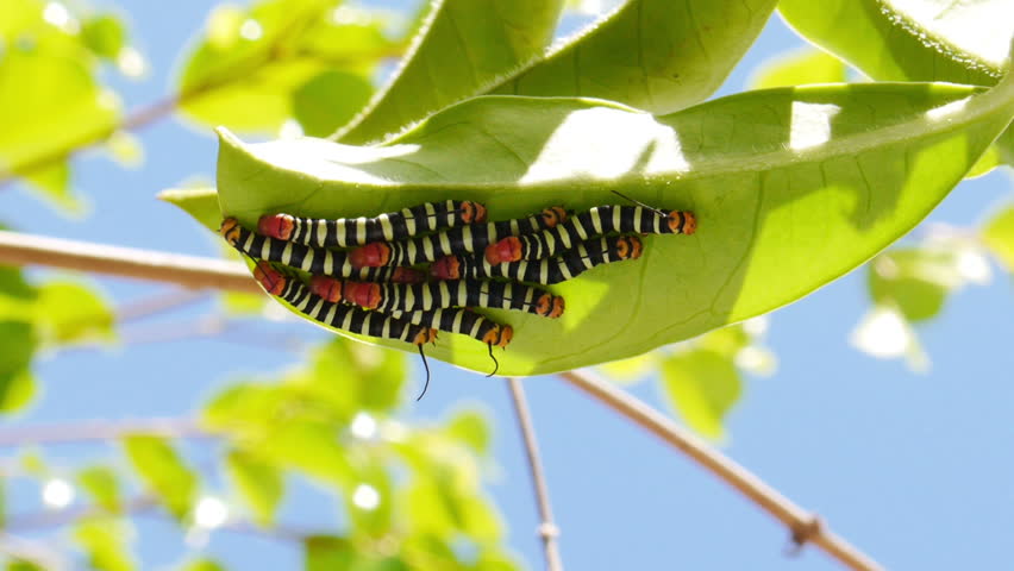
distance from camera to the sunlit leaf at pixel (701, 388) (inches)?

28.0

Along its longest axis, how long is the group of caterpillars at pixel (455, 257) (inches)?

4.5

To pick up the sunlit leaf at pixel (701, 388), how wide is it across (inches)?

1.7

For the log: distance between the group of caterpillars at pixel (455, 257) and the sunlit leaf at pixel (701, 388) (inches)?

13.6

